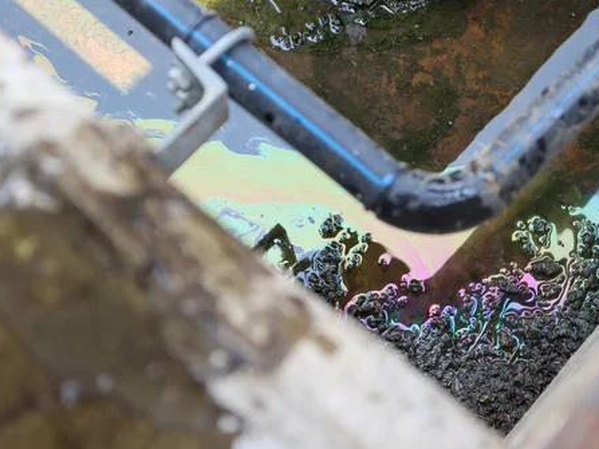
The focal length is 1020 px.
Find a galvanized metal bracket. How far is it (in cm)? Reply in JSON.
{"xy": [196, 98], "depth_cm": 99.0}
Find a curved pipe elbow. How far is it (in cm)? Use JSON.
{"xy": [440, 200], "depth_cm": 95.1}
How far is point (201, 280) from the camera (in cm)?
72.5
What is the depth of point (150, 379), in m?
0.717
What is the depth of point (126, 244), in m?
0.725
